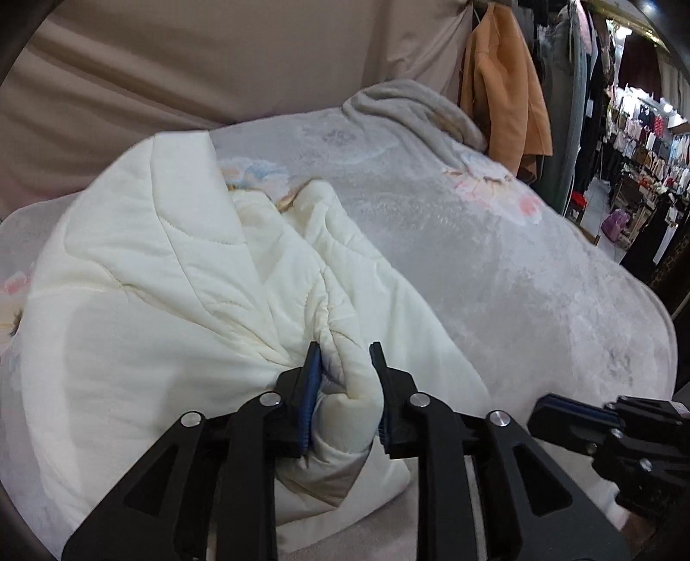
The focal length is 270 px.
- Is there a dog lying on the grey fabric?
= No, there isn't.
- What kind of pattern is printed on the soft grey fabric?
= Pastel flowers
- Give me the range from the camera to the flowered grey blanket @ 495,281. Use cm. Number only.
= 26.9
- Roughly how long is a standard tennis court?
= A standard tennis court is about 23.8 metres (78 feet) long.
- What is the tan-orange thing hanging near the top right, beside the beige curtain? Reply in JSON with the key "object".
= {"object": "garment"}
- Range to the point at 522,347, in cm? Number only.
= 20.8
